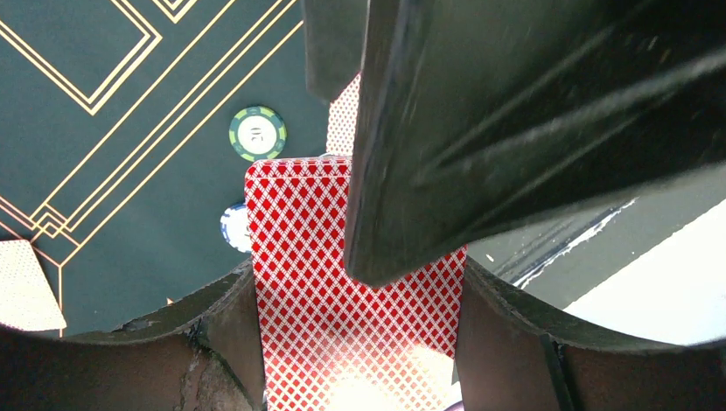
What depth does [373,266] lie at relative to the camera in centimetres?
8.4

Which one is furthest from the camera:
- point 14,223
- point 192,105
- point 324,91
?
point 14,223

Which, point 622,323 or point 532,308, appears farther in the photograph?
point 622,323

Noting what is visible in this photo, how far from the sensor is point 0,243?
0.296 metres

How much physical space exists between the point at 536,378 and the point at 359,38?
0.126m

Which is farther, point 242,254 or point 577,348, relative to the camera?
point 242,254

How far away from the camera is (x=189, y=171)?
29.0 centimetres

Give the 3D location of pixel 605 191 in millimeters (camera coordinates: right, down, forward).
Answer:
(44, -3, 67)

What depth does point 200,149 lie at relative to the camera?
285mm

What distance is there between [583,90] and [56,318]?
1.375ft

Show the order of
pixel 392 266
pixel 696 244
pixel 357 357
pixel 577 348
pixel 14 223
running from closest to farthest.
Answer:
pixel 577 348
pixel 392 266
pixel 357 357
pixel 14 223
pixel 696 244

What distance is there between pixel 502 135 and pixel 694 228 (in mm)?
371

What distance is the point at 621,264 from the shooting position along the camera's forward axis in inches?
13.00

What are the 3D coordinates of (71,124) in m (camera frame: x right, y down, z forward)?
(-0.212, -0.059, 0.276)

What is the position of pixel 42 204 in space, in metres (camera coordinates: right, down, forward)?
(-0.249, -0.001, 0.294)

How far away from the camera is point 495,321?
0.302 ft

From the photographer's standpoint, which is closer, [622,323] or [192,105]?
[192,105]

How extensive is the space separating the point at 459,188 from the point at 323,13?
0.096 m

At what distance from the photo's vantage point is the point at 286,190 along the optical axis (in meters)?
0.101

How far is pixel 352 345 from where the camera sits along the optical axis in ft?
0.386

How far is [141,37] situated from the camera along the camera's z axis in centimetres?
25.8

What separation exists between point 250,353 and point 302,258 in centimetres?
2.9

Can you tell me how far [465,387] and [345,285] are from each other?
0.163 ft
